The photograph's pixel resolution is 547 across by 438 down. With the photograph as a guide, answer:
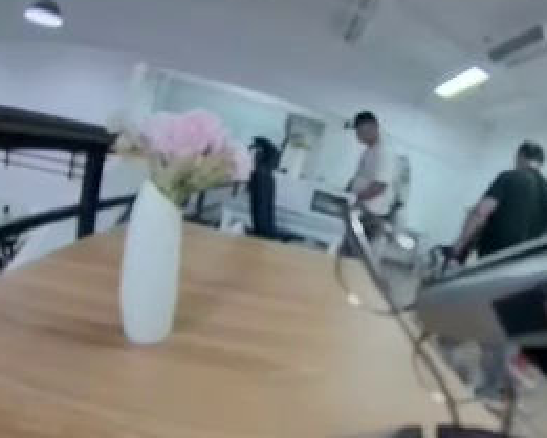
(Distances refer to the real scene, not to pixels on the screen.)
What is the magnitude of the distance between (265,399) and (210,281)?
377 millimetres

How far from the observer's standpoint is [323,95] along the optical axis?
507.9 centimetres

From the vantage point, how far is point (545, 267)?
84 mm

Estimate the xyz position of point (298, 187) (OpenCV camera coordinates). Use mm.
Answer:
(174, -228, 2375)

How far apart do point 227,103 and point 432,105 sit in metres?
3.38

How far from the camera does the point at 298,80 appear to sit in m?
5.04

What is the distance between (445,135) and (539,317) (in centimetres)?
585.7

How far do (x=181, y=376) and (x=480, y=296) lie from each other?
363mm

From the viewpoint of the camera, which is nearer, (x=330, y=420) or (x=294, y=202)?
(x=330, y=420)

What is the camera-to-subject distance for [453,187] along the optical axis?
5050mm

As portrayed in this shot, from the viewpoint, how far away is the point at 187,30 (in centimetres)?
484.8

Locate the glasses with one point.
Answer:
(390, 307)

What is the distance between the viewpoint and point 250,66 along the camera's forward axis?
4.98 metres

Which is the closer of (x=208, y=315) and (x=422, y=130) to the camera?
(x=208, y=315)

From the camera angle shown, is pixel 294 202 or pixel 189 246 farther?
pixel 294 202

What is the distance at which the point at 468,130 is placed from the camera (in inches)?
192.71

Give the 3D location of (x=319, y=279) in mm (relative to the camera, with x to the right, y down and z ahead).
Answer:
(116, 161, 847)

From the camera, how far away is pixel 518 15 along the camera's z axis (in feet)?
8.02
